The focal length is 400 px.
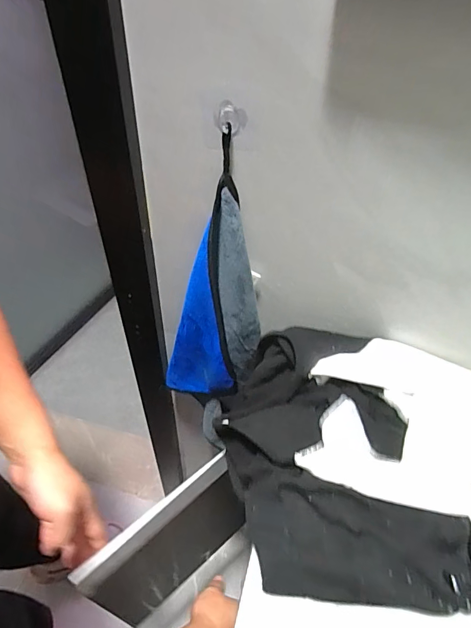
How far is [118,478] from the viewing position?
1.124m

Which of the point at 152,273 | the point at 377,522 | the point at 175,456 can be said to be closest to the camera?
the point at 377,522

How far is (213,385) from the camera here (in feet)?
1.724

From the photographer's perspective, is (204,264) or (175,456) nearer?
(204,264)

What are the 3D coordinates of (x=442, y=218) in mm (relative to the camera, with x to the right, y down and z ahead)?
(167, -75, 352)

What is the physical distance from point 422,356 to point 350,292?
105mm

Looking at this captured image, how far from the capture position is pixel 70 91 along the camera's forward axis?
0.432 m

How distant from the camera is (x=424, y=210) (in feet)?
1.148

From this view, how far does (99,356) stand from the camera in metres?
1.436

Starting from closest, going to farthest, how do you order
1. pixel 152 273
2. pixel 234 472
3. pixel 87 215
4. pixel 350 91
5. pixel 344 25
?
pixel 344 25
pixel 350 91
pixel 234 472
pixel 152 273
pixel 87 215

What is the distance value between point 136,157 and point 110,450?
3.354 ft

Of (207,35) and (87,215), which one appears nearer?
(207,35)

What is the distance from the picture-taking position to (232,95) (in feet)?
1.059

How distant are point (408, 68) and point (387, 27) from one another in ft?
0.095

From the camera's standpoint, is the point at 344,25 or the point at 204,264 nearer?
the point at 344,25

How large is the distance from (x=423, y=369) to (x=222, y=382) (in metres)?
0.231

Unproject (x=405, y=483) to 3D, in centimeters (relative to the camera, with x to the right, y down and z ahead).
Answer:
(15.2, 15.6, 36.1)

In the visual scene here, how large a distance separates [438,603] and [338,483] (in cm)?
11.8

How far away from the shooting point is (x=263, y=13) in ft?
0.902

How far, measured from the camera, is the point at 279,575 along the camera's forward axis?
0.294 m

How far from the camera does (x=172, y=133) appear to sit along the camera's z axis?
0.362m

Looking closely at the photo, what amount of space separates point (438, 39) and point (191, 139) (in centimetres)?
18.5

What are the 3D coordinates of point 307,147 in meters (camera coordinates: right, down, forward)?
(0.055, -0.130, 0.342)
